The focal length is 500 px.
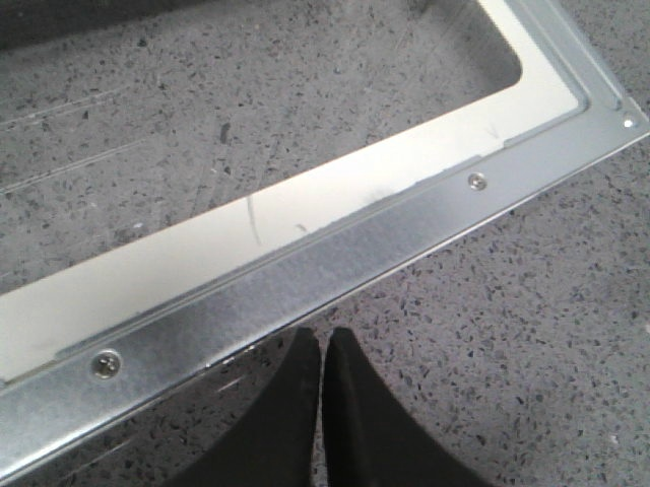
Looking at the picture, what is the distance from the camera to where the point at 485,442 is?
0.165 m

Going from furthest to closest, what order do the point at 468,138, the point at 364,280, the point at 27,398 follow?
the point at 468,138 > the point at 364,280 > the point at 27,398

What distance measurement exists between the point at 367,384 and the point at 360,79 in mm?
158

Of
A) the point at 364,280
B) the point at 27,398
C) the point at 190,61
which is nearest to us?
the point at 27,398

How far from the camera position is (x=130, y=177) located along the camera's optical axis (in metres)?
0.178

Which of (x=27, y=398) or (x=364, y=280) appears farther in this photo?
(x=364, y=280)

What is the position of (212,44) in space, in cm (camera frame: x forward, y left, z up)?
(20.8, 4.7, 7.4)

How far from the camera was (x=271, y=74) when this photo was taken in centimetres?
20.8

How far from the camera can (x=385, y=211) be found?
0.504ft

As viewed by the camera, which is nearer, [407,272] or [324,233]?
[324,233]

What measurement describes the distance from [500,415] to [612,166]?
0.418 ft

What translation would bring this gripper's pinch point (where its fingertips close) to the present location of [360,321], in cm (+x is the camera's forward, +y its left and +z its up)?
(5.7, -1.2, -0.1)

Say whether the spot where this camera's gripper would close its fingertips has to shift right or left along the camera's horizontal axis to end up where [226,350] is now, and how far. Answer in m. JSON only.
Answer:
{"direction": "left", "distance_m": 0.025}

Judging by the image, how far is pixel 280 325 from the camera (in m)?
0.135

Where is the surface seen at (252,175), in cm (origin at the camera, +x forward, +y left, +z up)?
(18.7, 2.7, 1.8)

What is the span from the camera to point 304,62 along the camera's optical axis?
213mm

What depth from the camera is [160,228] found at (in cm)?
17.2

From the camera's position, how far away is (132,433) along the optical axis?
147 millimetres

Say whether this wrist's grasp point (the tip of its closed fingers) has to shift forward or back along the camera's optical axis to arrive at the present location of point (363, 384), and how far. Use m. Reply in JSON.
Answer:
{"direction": "back", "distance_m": 0.030}

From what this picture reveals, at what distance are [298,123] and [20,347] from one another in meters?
0.123

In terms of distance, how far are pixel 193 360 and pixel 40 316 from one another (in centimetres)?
3.8

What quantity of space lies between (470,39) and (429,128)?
0.188 ft

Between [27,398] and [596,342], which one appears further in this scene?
[596,342]

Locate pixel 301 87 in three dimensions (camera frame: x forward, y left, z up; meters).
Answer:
(0.208, 0.010, 0.056)

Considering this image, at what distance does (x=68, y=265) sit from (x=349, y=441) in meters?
0.126

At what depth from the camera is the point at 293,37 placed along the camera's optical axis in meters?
0.218

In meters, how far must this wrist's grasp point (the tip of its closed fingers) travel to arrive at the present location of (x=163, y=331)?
0.043
